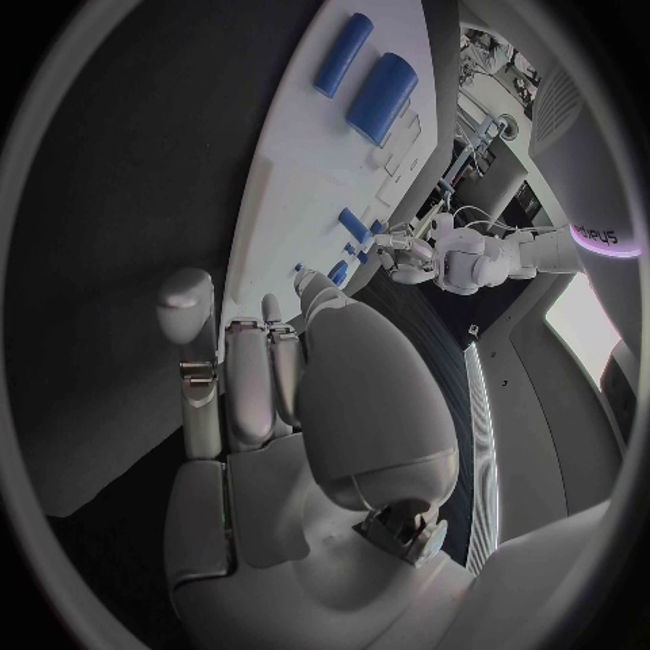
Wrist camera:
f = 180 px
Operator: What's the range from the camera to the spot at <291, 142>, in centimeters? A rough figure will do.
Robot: Roughly 10 cm.
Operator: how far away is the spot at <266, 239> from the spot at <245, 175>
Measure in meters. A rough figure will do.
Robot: Roughly 0.04 m.
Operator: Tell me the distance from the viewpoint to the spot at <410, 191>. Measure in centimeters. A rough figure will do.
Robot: Roughly 38 cm.
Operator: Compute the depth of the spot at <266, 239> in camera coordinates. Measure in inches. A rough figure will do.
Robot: Roughly 5 in.
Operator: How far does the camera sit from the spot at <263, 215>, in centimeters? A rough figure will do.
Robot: Roughly 11 cm.
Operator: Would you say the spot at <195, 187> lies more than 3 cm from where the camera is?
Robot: Yes.
